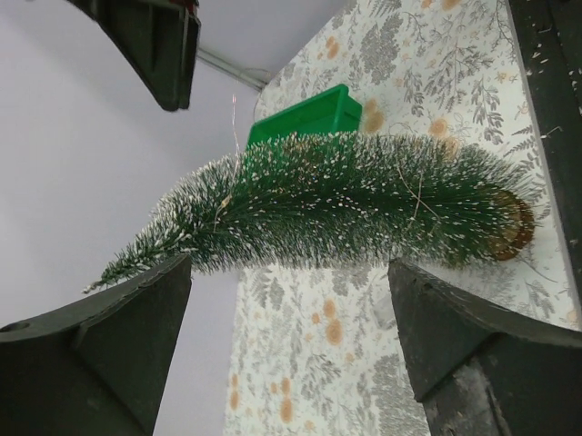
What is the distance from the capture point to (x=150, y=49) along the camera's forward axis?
272 mm

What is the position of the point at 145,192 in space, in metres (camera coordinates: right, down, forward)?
(-0.345, -0.069, 0.829)

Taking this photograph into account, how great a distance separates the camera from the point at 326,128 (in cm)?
74.1

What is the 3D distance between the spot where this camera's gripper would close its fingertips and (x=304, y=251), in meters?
0.085

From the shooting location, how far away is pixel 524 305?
363 mm

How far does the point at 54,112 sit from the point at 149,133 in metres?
0.200

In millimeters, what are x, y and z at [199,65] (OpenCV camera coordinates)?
(-267, -449, 1017)

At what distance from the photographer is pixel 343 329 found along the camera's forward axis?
56.5 cm

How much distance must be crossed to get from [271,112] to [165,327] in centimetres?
94.3

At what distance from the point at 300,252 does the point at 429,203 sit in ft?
0.386

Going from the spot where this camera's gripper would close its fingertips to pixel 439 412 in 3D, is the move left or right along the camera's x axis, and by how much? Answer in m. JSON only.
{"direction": "right", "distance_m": 0.043}

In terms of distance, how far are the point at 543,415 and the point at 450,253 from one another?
27.1 centimetres

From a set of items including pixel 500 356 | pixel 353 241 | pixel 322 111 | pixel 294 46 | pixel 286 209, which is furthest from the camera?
pixel 294 46

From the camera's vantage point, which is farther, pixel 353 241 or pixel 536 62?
pixel 536 62

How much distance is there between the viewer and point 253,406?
718 millimetres

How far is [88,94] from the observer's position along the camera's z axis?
0.807 meters

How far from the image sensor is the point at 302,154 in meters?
0.231

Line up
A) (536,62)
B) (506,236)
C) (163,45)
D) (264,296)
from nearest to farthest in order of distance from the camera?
(163,45) < (506,236) < (536,62) < (264,296)

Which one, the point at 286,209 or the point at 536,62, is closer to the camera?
the point at 286,209

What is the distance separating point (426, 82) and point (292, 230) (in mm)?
445

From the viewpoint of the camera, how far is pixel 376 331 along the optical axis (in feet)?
1.677

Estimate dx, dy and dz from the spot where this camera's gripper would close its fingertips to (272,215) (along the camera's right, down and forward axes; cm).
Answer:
(-1.0, -2.3, 6.7)

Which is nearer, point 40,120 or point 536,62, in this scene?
point 536,62

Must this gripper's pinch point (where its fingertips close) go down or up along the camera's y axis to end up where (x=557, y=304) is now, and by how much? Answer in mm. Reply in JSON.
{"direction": "down", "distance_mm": 62}

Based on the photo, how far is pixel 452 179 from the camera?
0.925 ft

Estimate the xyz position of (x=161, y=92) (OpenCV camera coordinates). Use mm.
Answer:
(-107, -106, 288)

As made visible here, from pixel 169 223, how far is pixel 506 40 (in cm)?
49.8
